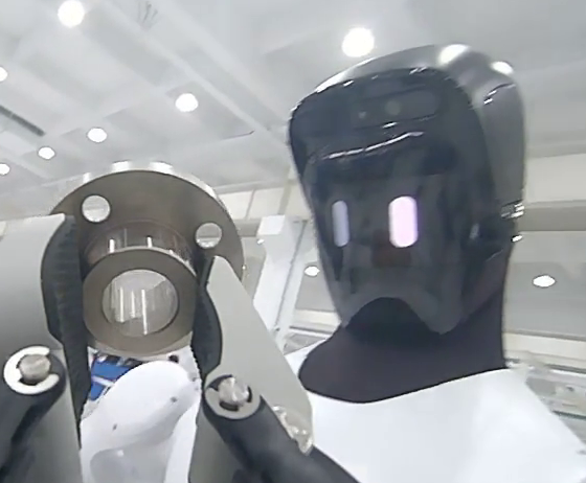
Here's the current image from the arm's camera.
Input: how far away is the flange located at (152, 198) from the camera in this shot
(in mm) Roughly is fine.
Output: Estimated at 122 millimeters.
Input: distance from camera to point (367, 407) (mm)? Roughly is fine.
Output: Maybe 371 millimeters.
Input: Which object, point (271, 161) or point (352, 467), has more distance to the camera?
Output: Point (271, 161), it's more distant.
